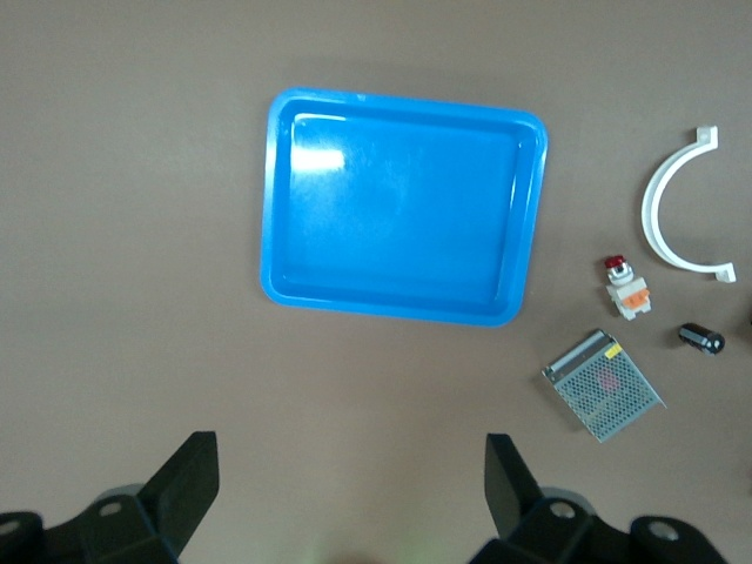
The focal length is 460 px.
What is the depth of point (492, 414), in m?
0.643
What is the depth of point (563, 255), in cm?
59.5
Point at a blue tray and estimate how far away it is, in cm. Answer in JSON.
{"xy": [401, 200], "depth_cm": 58.0}
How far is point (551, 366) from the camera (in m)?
0.625
